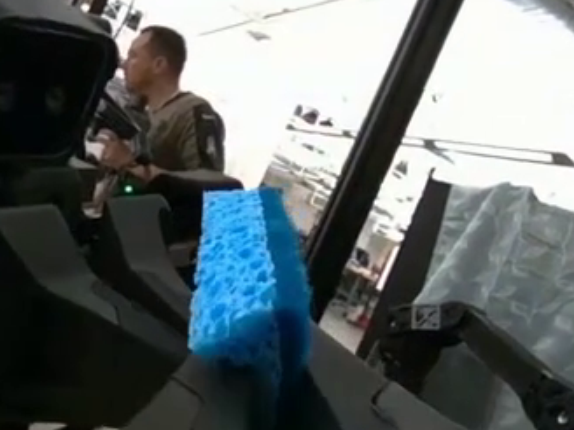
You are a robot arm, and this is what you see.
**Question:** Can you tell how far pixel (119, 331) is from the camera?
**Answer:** 132mm, roughly.

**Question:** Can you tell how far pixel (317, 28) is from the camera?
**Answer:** 4269mm, roughly.

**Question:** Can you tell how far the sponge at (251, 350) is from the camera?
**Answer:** 81mm, roughly.

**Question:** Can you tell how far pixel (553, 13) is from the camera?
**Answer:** 3040mm, roughly.

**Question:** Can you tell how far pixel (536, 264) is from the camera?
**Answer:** 2199mm, roughly.

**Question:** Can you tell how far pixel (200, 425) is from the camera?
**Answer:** 62mm, roughly.

